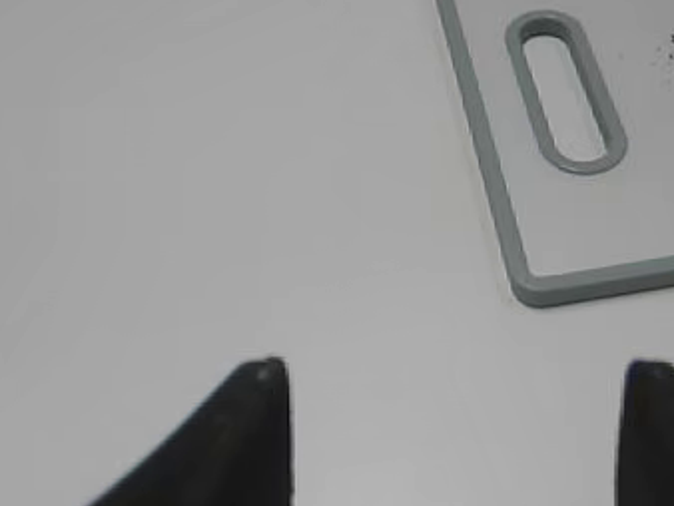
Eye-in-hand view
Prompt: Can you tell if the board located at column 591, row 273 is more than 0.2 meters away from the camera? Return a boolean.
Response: True

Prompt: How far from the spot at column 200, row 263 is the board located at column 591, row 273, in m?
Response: 0.17 meters

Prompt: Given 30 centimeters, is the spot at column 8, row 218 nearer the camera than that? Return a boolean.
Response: False

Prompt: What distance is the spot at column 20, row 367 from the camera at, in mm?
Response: 411 millimeters

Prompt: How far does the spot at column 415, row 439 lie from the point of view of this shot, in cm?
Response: 37 centimeters

